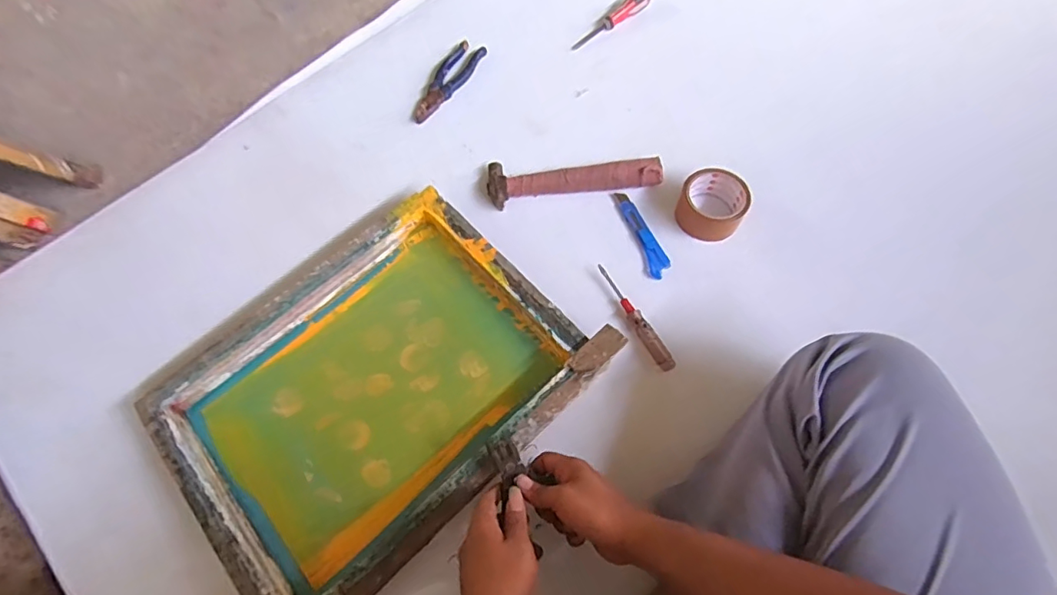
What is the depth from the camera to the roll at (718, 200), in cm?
74.1
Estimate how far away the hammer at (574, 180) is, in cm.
77.8
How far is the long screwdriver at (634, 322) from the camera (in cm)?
69.1
